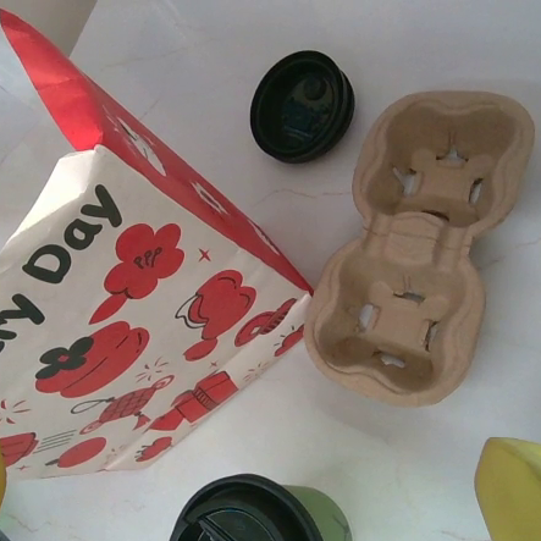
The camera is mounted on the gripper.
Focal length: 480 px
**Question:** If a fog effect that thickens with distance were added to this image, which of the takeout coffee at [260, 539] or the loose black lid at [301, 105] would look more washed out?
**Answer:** the loose black lid

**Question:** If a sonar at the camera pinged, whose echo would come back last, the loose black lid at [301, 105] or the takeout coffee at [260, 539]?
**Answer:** the loose black lid

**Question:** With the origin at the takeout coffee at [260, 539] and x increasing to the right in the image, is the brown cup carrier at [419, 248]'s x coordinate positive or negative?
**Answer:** positive

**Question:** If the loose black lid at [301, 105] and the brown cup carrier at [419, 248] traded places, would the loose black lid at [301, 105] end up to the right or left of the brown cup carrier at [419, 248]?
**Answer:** right

